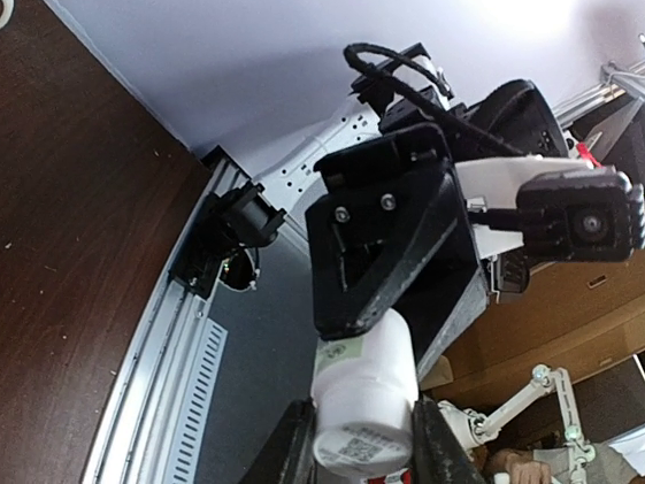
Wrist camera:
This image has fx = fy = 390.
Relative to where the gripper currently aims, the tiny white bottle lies 0 mm right and 13 mm up.
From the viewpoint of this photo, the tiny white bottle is 91 mm away.
